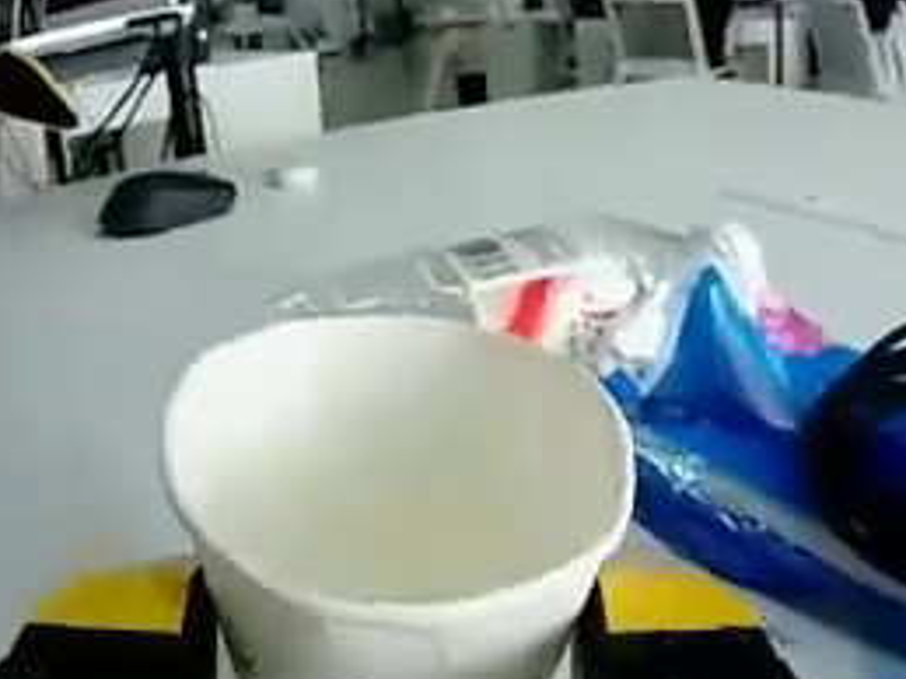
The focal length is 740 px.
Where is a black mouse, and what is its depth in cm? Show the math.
Pixel: (152, 204)
Edge pixels: (106, 204), (232, 204)
Size in the image = 232 − 106 = 126 px
Actual size ≈ 8.9 cm
Depth = focal length × actual size / size in the image = 740 × 8.9 / 126 = 52.3 cm
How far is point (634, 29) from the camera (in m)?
2.93
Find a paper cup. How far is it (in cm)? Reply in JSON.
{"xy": [400, 488], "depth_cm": 11.9}
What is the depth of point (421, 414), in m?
0.12
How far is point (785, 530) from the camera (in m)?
0.15
